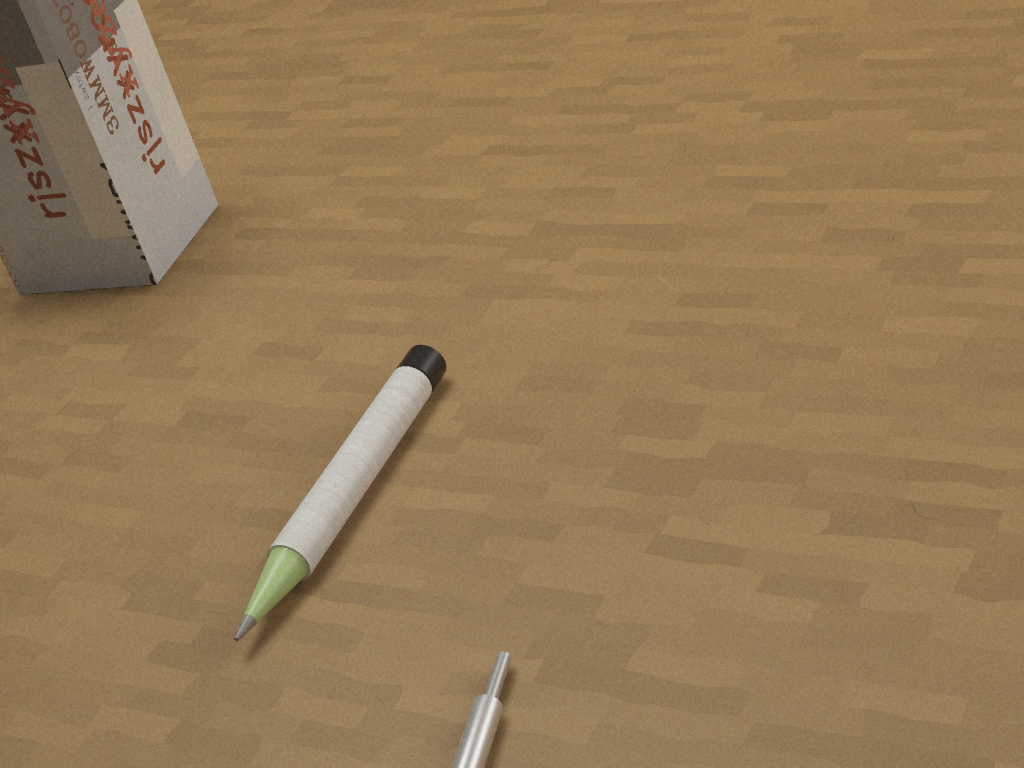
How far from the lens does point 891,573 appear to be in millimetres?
436

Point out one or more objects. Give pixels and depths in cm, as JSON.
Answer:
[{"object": "marker", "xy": [344, 481], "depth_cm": 50.9}]

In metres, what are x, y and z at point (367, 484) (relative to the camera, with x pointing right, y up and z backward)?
(-0.045, -0.031, -0.517)

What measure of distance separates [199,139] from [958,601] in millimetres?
486

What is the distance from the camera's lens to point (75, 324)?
26.29 inches

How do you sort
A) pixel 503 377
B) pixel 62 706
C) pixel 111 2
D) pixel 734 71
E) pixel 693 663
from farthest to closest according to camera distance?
pixel 734 71, pixel 111 2, pixel 503 377, pixel 62 706, pixel 693 663

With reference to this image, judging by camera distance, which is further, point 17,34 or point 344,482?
point 17,34

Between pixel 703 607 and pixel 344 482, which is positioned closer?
pixel 703 607

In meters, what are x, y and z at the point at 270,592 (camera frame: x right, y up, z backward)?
(-0.070, -0.060, -0.479)

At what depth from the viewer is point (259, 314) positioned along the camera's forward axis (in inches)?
25.05

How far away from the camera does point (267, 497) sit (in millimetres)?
535

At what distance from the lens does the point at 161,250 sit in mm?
681

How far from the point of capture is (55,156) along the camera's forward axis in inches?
25.61

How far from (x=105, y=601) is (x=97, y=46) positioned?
0.242 meters

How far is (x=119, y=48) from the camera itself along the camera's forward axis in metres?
0.659

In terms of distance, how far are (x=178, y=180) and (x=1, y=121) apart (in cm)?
7.8

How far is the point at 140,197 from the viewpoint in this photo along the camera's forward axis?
66.8 centimetres
